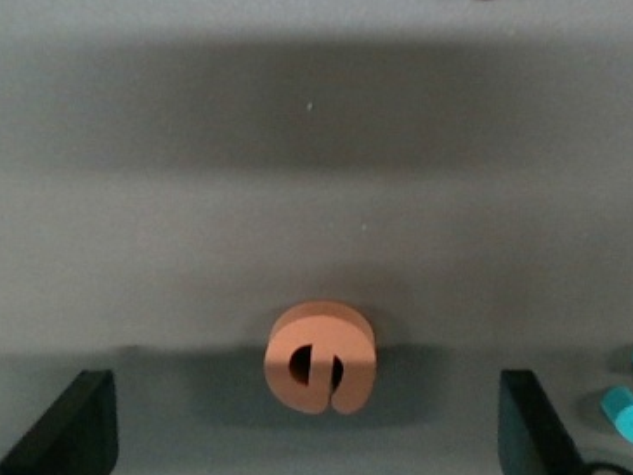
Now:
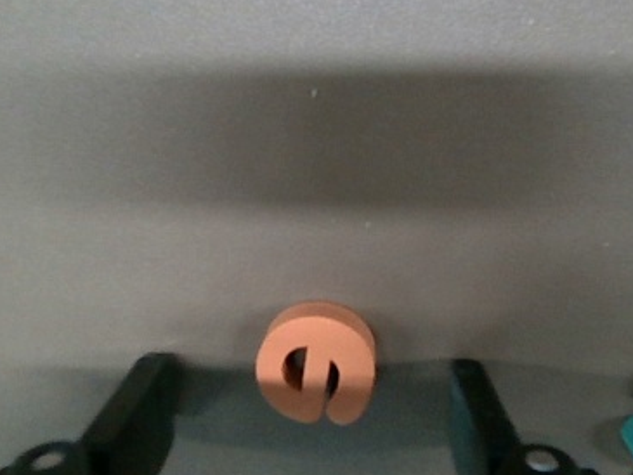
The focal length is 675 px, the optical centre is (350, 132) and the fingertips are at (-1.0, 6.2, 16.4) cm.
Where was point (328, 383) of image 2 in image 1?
[333, 376]
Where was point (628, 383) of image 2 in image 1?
[607, 359]
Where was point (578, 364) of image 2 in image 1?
[561, 343]
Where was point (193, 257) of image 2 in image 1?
[188, 233]
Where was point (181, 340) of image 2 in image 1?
[177, 321]
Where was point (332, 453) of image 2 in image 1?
[328, 428]
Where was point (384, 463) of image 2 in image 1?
[380, 438]
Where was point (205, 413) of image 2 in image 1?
[205, 395]
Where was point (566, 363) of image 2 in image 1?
[550, 341]
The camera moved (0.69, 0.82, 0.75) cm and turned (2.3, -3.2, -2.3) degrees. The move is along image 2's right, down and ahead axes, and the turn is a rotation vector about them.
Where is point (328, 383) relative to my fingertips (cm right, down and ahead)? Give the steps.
In image 1: (333, 376)
Lens distortion: small
Without the rotation = (333, 376) rotated by (-2.3, 3.2, 2.3) degrees = (360, 407)
Shift in x = 360 - 328 = 32 px
Pixels from centre = 360 - 350 = 10 px
Depth = (focal length * move right - pixels from centre * move ahead) / shift = (675 * 0.69 - 10 * 0.75) / 32 = (465.75 - 7.5) / 32 = 458.25 / 32 = 14.3 cm
Right of the camera = (x - centre x) * depth / focal length = (328 - 350) * 14.3 / 675 = -0.5 cm
Down from the camera = (y - centre y) * depth / focal length = (383 - 132) * 14.3 / 675 = 5.3 cm
From the fingertips = (right, down, depth) - fingertips = (-0.5, 5.3, 14.3) - (-1.0, 6.2, 16.4) = (0.5, -0.9, -2.1) cm
Would the fingertips close on that exact spot? maybe
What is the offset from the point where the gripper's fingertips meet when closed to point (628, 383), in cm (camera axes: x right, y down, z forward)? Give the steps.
In image 1: (607, 359)
Lens distortion: small
Without the rotation = (607, 359) rotated by (-2.3, 3.2, 2.3) degrees = (645, 407)
Shift in y = 407 - 383 = 24 px
Pixels from centre = 407 - 132 = 275 px
Depth = (focal length * move down - pixels from centre * move ahead) / shift = (675 * 0.82 - 275 * 0.75) / 24 = (553.5 - 206.25) / 24 = 347.25 / 24 = 14.5 cm
Right of the camera = (x - centre x) * depth / focal length = (628 - 350) * 14.5 / 675 = 6.0 cm
Down from the camera = (y - centre y) * depth / focal length = (383 - 132) * 14.5 / 675 = 5.4 cm
From the fingertips = (right, down, depth) - fingertips = (6.0, 5.4, 14.5) - (-1.0, 6.2, 16.4) = (7.0, -0.8, -1.9) cm
Would the fingertips close on that exact spot? no
